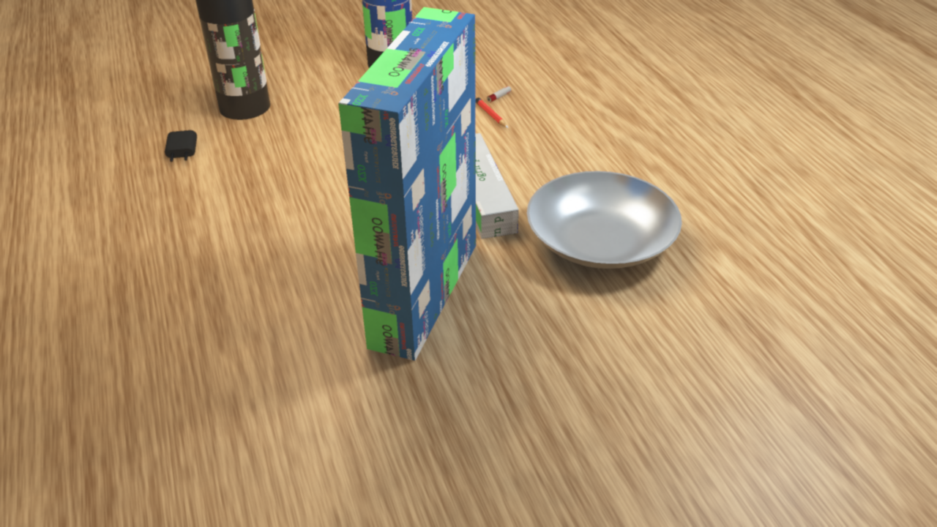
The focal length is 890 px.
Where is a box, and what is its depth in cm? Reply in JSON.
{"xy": [413, 177], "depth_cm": 81.0}
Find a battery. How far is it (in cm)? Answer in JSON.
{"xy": [498, 94], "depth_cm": 134.6}
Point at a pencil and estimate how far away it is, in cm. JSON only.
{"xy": [490, 112], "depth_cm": 130.7}
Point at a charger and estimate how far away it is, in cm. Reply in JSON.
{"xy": [181, 144], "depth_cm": 122.8}
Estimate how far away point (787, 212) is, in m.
1.127
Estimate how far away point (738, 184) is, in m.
1.176
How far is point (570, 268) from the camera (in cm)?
104.7
